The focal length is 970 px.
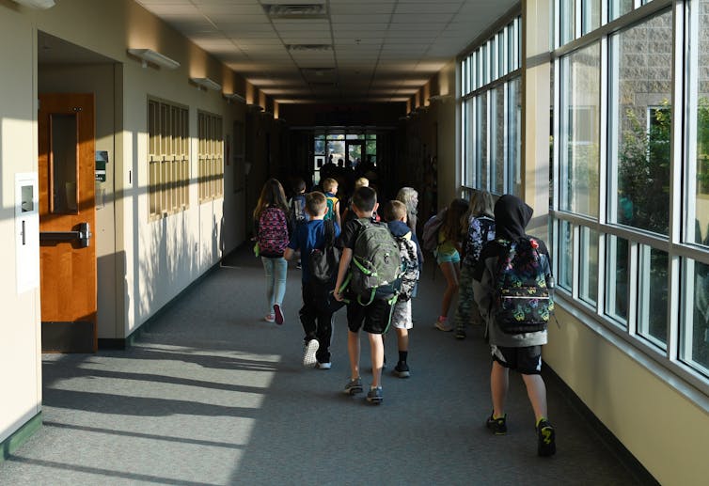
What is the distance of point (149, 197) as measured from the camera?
30.9ft

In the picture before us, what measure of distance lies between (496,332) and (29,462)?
8.57 feet

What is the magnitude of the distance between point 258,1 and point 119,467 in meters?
5.34

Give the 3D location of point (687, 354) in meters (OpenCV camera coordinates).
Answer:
(1.53, 0.51, 4.45)

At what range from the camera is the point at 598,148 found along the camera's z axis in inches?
244

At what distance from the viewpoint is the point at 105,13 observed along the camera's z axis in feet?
25.5

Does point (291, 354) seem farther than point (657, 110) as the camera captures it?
Yes

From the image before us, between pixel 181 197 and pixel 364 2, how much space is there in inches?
143

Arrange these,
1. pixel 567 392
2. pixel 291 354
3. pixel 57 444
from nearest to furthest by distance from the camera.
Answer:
pixel 57 444 → pixel 567 392 → pixel 291 354

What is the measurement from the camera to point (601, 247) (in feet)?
20.2

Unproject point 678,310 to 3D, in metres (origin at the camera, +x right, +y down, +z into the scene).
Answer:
(1.51, 0.32, 4.51)

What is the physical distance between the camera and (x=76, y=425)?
5.89 m

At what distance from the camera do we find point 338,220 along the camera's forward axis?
11.1m

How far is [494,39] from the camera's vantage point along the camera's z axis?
11383 millimetres

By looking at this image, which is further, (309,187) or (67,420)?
(309,187)

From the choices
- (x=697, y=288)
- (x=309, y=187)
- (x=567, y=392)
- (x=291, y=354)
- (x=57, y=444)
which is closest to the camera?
(x=697, y=288)

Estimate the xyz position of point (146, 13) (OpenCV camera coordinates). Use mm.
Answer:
(-2026, -2232, 9398)

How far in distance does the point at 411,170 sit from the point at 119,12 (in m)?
16.2

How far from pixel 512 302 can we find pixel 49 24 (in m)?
3.48

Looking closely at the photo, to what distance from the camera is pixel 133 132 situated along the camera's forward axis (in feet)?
28.2

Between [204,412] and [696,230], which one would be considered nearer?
[696,230]

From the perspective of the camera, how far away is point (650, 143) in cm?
511

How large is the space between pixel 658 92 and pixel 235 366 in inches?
161
